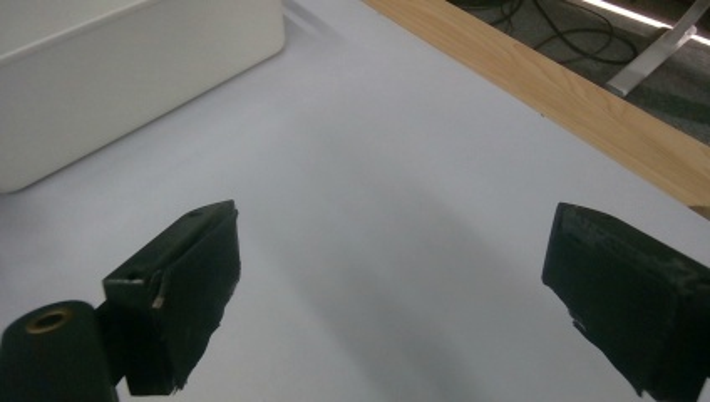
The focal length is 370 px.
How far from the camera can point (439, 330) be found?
0.22 meters

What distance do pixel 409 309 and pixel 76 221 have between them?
9.59 inches

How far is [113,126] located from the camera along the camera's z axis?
0.922ft

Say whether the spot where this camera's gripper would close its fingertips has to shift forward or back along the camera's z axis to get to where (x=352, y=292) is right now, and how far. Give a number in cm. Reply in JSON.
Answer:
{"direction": "forward", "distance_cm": 12.4}

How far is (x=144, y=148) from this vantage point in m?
0.29

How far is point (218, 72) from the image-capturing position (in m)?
0.32

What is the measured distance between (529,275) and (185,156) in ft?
0.89

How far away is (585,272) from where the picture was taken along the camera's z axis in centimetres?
7.5

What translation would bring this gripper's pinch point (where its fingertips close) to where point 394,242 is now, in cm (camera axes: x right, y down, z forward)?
(1.9, 2.2, 14.2)

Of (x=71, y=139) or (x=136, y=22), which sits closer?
(x=136, y=22)

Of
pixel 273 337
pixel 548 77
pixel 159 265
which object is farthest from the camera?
pixel 548 77

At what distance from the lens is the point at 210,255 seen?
0.235 feet

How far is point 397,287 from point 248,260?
4.01 inches

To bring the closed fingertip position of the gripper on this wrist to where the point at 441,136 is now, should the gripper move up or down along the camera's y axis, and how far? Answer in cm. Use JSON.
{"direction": "up", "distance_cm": 6.0}

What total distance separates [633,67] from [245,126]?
1.45m

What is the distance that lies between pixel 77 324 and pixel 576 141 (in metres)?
0.34

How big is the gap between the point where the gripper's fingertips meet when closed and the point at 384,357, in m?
0.14

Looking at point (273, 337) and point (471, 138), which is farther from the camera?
point (471, 138)

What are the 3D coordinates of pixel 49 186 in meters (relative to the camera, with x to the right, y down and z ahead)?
(-0.233, -0.010, 0.275)

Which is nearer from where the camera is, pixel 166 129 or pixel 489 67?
pixel 166 129

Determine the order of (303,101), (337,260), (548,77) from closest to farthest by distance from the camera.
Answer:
(337,260)
(303,101)
(548,77)

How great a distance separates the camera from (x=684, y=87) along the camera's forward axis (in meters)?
1.22

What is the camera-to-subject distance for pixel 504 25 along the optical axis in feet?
4.63

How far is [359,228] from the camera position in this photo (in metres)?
0.26

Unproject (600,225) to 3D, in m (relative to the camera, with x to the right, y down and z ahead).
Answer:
(0.049, 0.005, 0.072)

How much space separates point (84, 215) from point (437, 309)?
0.850 feet

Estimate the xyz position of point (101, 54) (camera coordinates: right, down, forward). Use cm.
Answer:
(-16.8, -9.7, 24.0)
